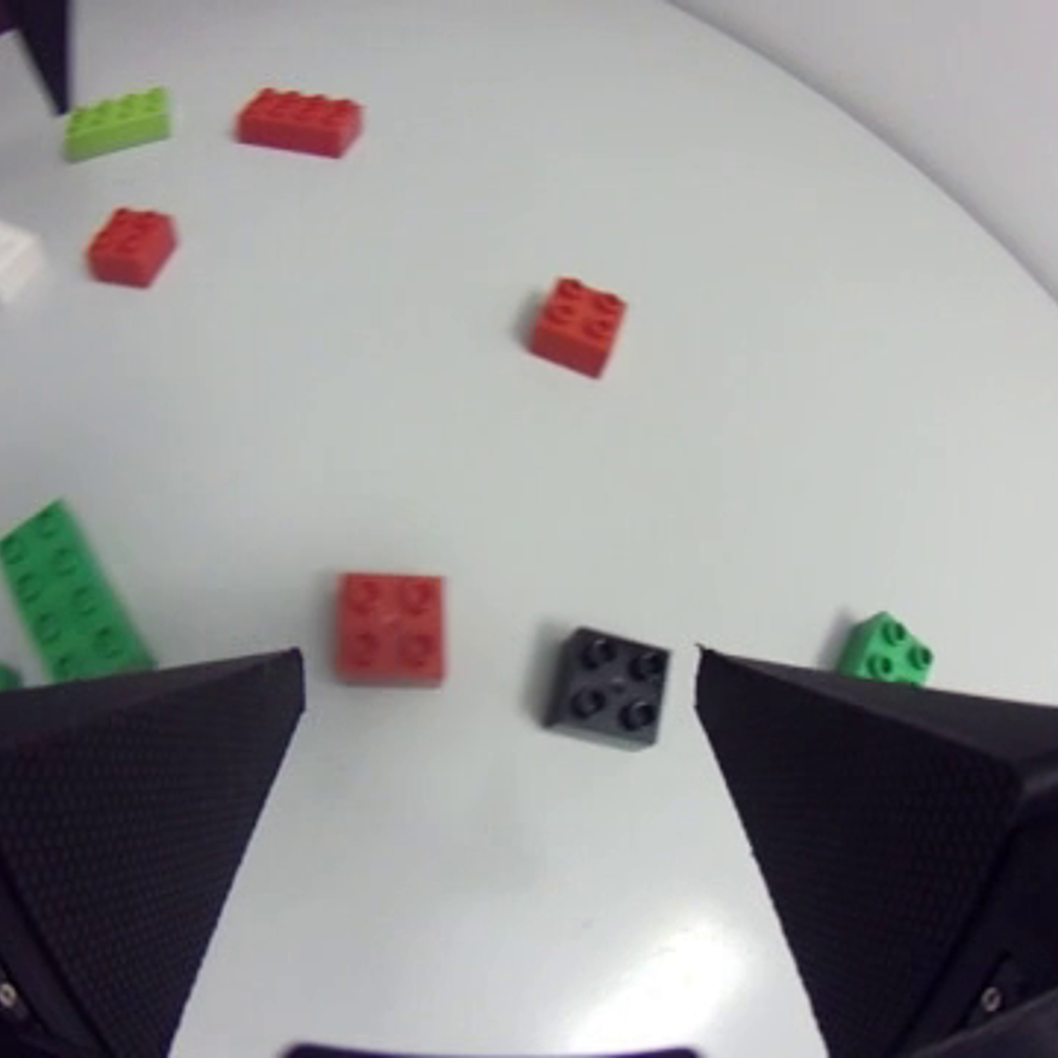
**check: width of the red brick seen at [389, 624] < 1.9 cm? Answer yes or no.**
No.

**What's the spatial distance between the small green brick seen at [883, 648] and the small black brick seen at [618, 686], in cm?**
I get 10.7 cm.

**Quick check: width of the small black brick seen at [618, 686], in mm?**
Probably around 34 mm.

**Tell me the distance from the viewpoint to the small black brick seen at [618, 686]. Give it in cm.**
Looks like 19.4 cm.

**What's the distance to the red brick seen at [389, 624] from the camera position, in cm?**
That's 19.0 cm.

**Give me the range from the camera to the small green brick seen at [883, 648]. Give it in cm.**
The camera is 21.5 cm from the small green brick seen at [883, 648].

